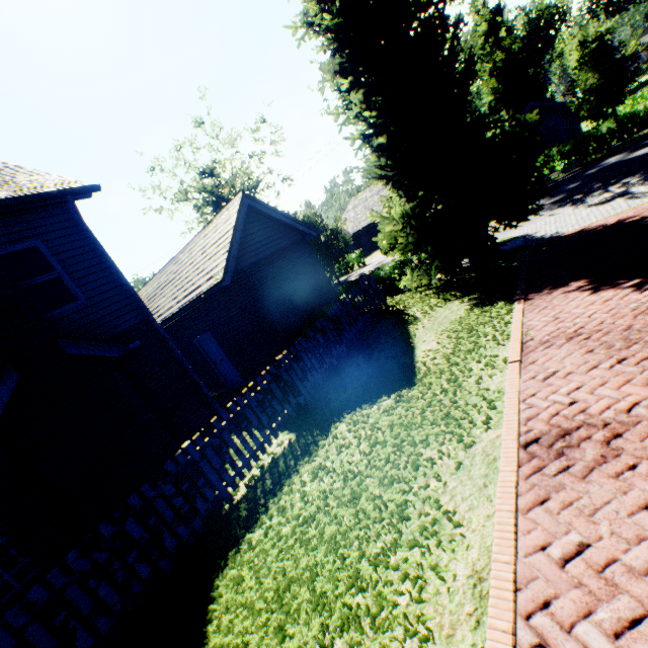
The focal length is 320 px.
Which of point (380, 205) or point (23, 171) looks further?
point (380, 205)

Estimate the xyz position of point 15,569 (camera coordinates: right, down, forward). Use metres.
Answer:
(-5.36, 4.27, 5.63)

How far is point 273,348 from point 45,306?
608 cm

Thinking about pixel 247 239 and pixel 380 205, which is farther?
pixel 380 205

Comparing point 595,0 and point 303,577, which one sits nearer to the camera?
point 303,577

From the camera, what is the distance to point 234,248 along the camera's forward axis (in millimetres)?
10406

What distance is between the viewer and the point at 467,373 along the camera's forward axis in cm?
598

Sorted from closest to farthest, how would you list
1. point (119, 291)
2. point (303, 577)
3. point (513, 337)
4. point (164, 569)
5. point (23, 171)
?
point (303, 577) → point (164, 569) → point (513, 337) → point (119, 291) → point (23, 171)

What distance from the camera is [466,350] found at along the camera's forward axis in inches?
265

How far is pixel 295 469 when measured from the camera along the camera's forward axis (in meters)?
5.58

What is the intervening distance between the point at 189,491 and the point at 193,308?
296 inches

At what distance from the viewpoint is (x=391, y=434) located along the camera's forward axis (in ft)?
17.0

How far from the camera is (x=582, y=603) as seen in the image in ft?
7.58

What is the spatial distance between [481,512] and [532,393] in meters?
1.99

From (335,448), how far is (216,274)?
685 cm

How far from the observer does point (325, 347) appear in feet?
27.9

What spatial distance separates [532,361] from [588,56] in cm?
2336

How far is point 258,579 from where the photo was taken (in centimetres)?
379

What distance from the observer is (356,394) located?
23.8 feet

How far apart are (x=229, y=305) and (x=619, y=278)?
32.0 ft

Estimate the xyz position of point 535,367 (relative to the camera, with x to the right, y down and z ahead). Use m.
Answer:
(3.27, 0.67, 5.02)

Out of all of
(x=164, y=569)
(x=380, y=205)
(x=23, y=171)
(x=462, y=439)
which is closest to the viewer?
(x=462, y=439)

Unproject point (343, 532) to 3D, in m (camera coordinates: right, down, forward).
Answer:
(0.23, 2.46, 3.83)
